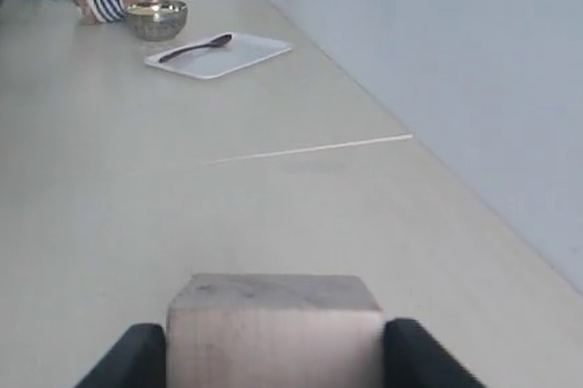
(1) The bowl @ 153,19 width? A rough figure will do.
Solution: 8cm.
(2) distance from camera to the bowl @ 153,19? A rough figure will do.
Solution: 126cm.
